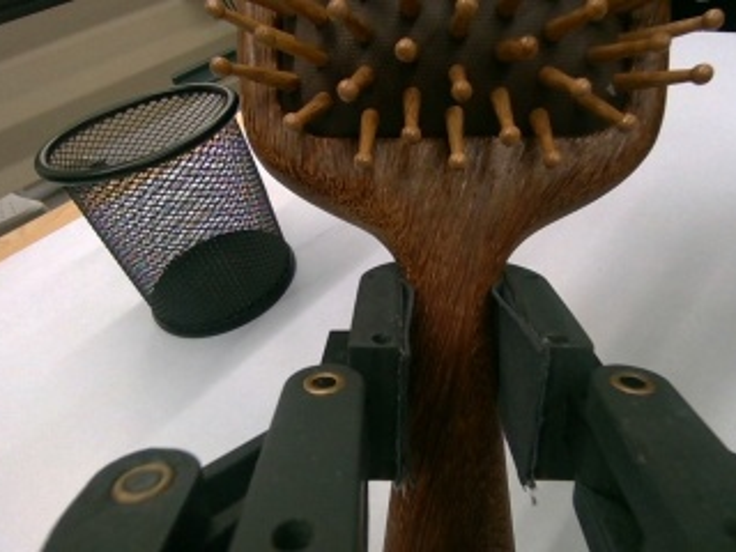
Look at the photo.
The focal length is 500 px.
Estimate how far from the lens the hairbrush @ column 461, row 217 is. Seen from the camera, the hairbrush @ column 461, row 217 lies at a depth of 3.2 inches.
In terms of depth, which comes first from the camera: the spot at pixel column 316, row 26 or the spot at pixel column 28, row 173? Comparing how far the spot at pixel column 316, row 26 and the spot at pixel column 28, row 173 are from the camera, the nearer is the spot at pixel column 316, row 26.
the spot at pixel column 399, row 208 vs the spot at pixel column 270, row 401, which is further away Out of the spot at pixel column 399, row 208 and the spot at pixel column 270, row 401, the one further from the camera is the spot at pixel column 270, row 401.
Which sits in front relative to the camera, the spot at pixel column 631, row 399 or the spot at pixel column 725, row 51? For the spot at pixel column 631, row 399 versus the spot at pixel column 725, row 51, closer to the camera is the spot at pixel column 631, row 399.
Report the depth value at the spot at pixel column 456, row 504. The spot at pixel column 456, row 504 is at a depth of 3.1 inches.
What is the Euclidean distance between the spot at pixel column 631, row 399 and the hairbrush @ column 461, row 217? A straight line from the spot at pixel column 631, row 399 to the hairbrush @ column 461, row 217 would be 1.4 inches long.
